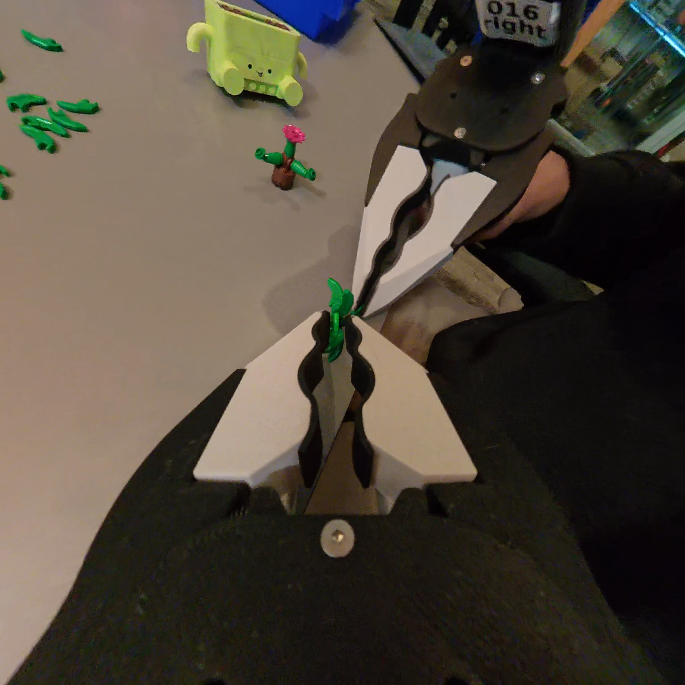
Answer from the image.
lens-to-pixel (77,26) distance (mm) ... 199
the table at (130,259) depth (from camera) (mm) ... 148
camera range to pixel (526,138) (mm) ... 148
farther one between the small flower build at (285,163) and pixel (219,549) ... small flower build at (285,163)
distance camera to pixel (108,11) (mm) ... 217
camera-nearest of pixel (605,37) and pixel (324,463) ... pixel (324,463)
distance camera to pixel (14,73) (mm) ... 166
